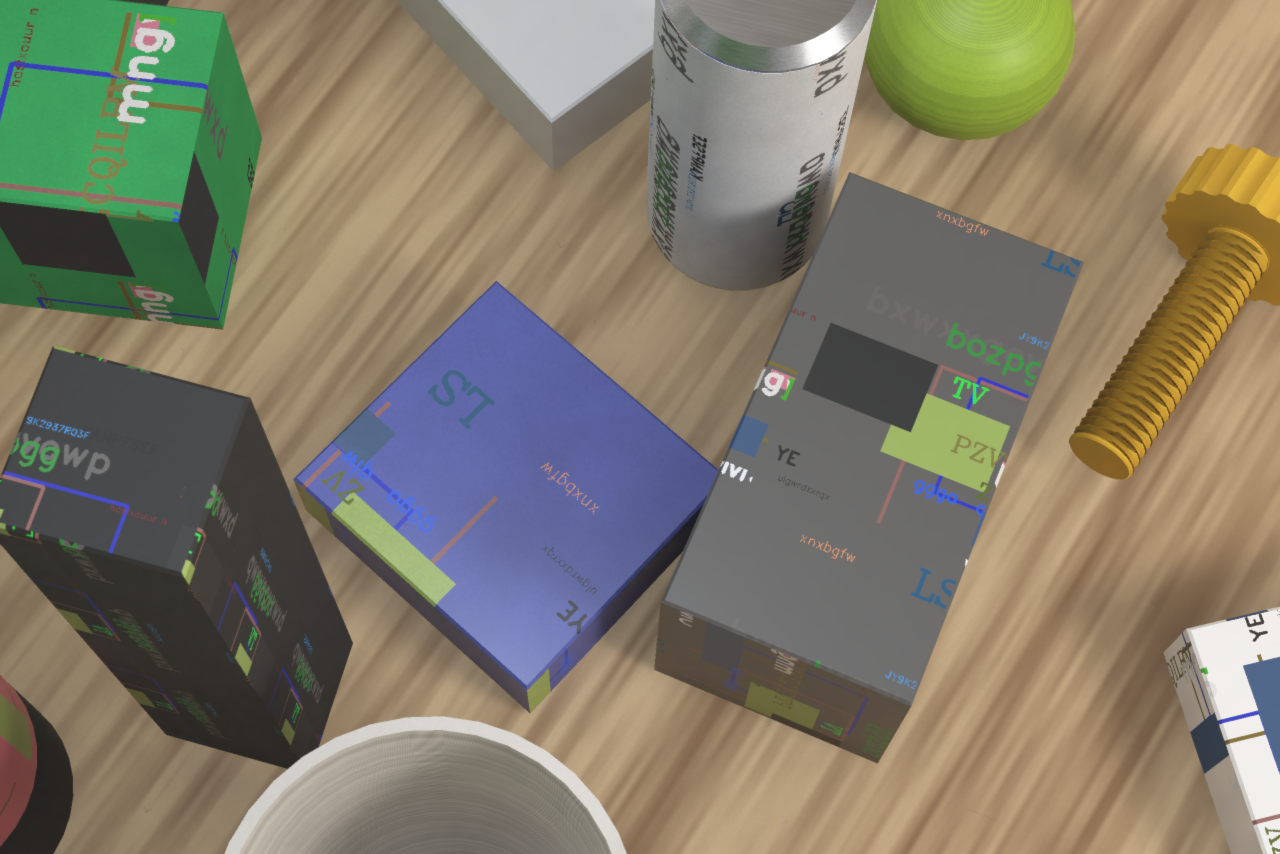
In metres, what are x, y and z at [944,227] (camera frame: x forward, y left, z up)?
(0.562, -0.079, 0.052)

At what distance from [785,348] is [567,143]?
119mm

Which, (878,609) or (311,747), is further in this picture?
(311,747)

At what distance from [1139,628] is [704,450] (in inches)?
5.10

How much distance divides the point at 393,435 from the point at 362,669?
0.064 m

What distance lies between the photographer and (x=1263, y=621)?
0.570 meters

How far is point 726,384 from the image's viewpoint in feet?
2.032

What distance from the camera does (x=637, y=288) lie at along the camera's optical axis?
2.064 ft

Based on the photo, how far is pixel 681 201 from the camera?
586mm

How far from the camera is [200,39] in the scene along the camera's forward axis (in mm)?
573

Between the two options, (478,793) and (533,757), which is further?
(478,793)

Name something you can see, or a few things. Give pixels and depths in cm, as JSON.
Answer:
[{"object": "box", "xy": [863, 468], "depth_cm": 53.8}]

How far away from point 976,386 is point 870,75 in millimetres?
129

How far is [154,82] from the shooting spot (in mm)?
569

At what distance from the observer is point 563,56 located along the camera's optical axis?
2.033 feet

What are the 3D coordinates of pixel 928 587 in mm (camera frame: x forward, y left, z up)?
(528, -70, -39)

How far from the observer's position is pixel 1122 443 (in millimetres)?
582

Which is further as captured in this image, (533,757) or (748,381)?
(748,381)
